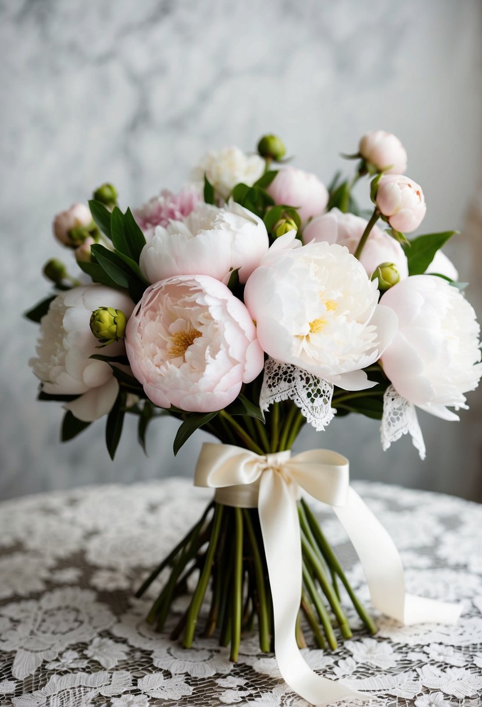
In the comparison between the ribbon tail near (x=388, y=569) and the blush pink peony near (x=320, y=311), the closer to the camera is the blush pink peony.
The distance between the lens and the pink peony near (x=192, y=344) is 74.3 centimeters.
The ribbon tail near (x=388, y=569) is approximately 3.5 centimeters in width.
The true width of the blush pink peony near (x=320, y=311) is 12.4 centimeters.
